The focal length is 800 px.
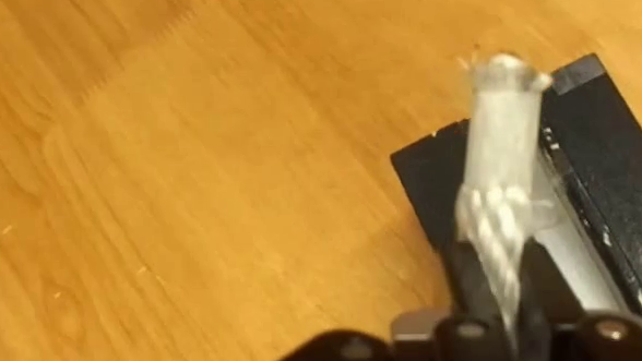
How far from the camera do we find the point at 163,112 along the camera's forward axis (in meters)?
0.33

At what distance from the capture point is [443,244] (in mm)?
224

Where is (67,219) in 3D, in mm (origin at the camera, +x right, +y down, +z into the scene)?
(-102, 16, 328)

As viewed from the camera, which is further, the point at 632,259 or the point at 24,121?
the point at 24,121

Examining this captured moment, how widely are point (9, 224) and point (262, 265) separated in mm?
113

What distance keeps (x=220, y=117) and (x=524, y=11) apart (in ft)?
0.41

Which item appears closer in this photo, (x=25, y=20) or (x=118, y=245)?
(x=118, y=245)

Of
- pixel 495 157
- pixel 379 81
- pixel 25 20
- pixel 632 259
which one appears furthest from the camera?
pixel 25 20

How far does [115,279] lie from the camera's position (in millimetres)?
313

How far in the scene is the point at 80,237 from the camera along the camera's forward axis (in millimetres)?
324

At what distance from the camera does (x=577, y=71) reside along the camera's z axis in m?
0.23

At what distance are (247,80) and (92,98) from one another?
69 mm

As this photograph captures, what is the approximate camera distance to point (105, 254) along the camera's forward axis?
318 mm

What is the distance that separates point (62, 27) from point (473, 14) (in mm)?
180

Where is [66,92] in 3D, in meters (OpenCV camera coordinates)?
(-0.109, -0.038, 0.350)

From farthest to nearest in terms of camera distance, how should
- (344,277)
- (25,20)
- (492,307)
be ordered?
1. (25,20)
2. (344,277)
3. (492,307)

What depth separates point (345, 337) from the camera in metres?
0.12

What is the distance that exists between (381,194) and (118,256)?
4.19 inches

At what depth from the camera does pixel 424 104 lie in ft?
1.00

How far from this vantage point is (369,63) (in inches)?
12.49

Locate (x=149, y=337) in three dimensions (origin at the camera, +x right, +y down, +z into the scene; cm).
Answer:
(-6.4, 5.9, 30.1)

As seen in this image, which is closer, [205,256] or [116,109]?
[205,256]

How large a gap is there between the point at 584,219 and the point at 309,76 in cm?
14.0
